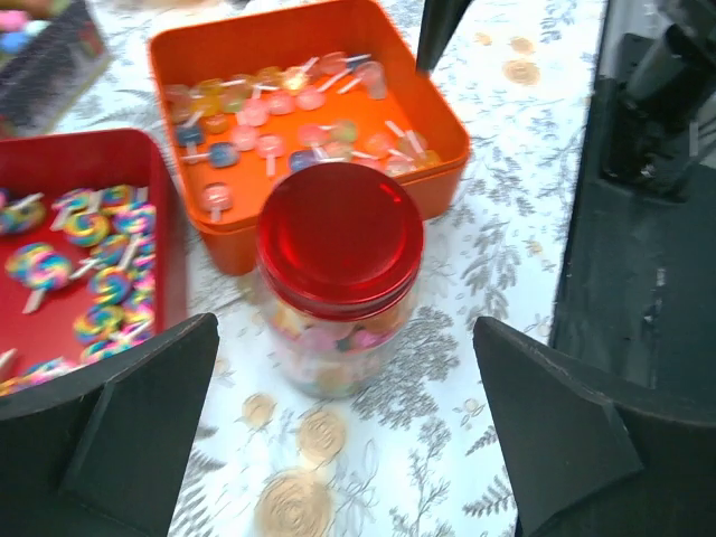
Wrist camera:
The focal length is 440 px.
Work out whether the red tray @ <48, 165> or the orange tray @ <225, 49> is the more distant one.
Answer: The more distant is the orange tray.
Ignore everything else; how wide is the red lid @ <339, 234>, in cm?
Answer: That'd be about 5.9 centimeters.
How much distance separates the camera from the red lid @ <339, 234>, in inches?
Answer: Looks like 6.2 inches.
